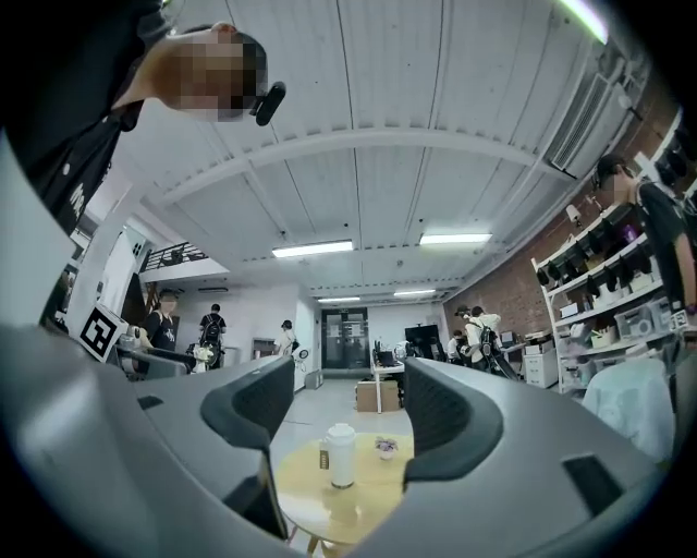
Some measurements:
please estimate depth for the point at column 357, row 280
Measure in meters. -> 4.670 m
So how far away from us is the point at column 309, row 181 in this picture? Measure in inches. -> 71.1 in
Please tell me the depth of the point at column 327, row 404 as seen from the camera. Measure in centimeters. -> 281.7 cm
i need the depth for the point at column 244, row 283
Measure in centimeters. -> 449.6 cm
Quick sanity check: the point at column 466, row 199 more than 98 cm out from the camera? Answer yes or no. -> yes
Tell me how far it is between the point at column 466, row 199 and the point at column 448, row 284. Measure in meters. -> 3.428 m
